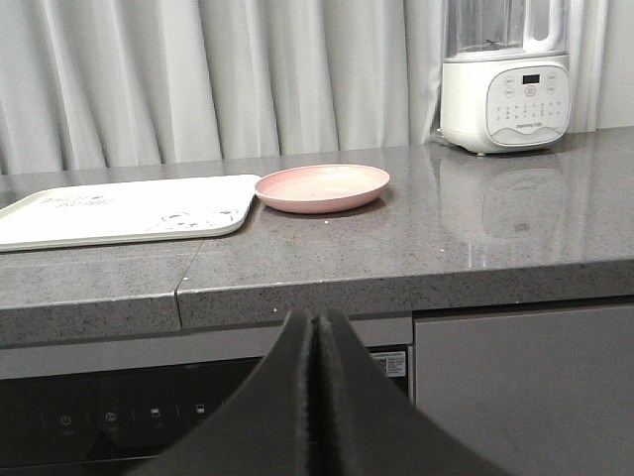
Point (465,317) lies at roughly 49.9 centimetres from the camera.
Depth-wise, of point (47,408) and point (385,48), the nearer is point (47,408).
Measured from the camera, the closer of point (428,295) and point (214,456) is point (214,456).
Of point (249,352) and point (84,151), the more distant from the viewpoint is point (84,151).
The Euclidean distance from point (47,408) to point (385,48) measures 85.5 centimetres.
The 3D distance between point (214,456) and point (249,352) comes to 46.3 centimetres.
